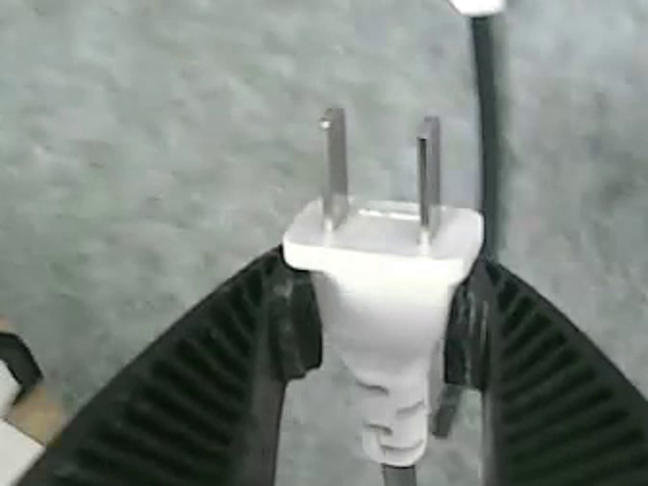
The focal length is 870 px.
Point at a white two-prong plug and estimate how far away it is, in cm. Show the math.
Location: (388, 263)
Edges: (286, 257), (450, 302)
Size in pixels = sqrt((450 - 286)**2 + (302 - 257)**2) = 170 px
Physical size ~ 2.4 cm
Depth = focal length * physical size / size in pixels = 870 * 2.4 / 170 = 12.3 cm
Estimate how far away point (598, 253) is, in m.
0.236
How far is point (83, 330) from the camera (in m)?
0.235
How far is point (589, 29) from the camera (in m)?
0.212
